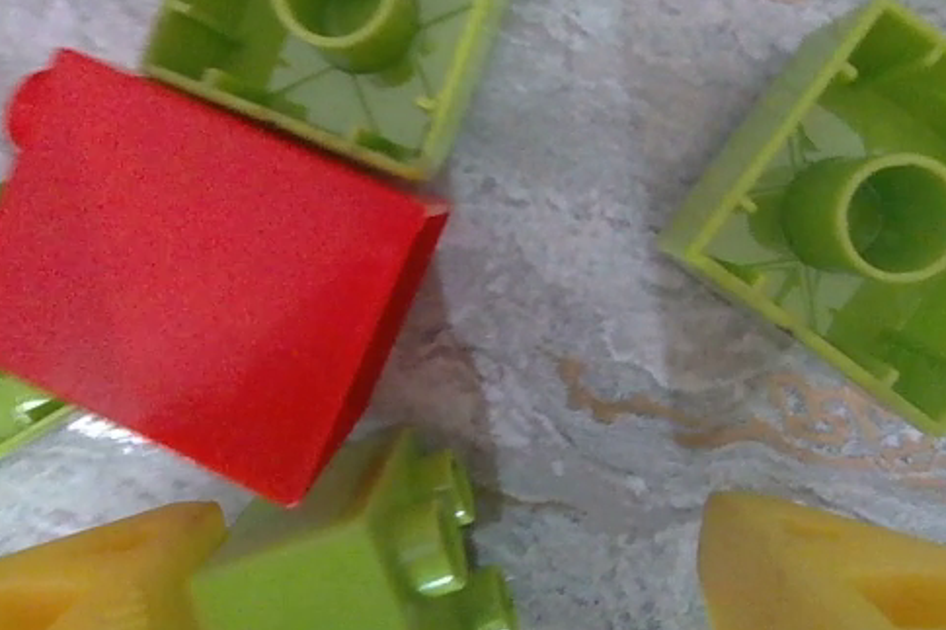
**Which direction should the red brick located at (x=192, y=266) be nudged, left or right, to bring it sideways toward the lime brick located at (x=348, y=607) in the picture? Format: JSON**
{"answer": "right"}

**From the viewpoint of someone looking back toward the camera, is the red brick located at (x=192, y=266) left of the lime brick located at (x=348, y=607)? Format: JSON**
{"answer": "no"}

